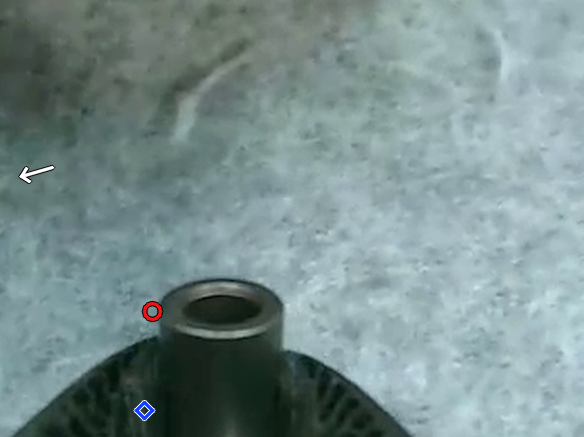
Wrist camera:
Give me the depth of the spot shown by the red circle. That's 156 millimeters.
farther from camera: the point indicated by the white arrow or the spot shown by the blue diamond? the point indicated by the white arrow
